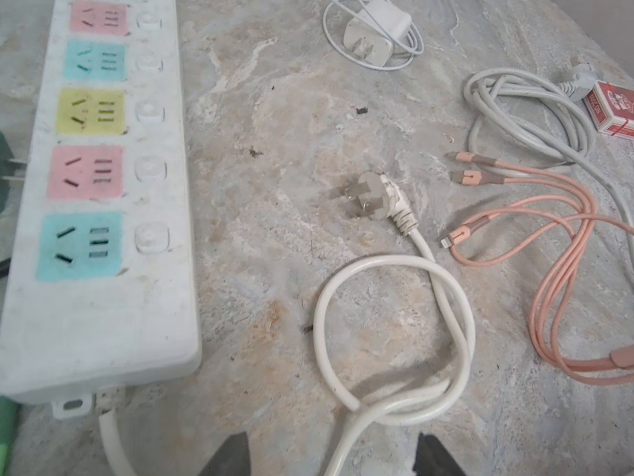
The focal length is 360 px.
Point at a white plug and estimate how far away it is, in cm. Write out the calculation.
Pixel: (380, 14)
Endpoints: (356, 56), (395, 6)
Apparent span = √((395 - 356)² + (56 - 6)²) = 63 px
Real span ≈ 6.3 cm
Distance = focal length × real span / apparent span = 360 × 6.3 / 63 = 36.0 cm
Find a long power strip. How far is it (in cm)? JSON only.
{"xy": [98, 326], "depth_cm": 16.1}
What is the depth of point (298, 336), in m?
0.213
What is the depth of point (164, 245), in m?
0.185
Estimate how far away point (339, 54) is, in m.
0.348
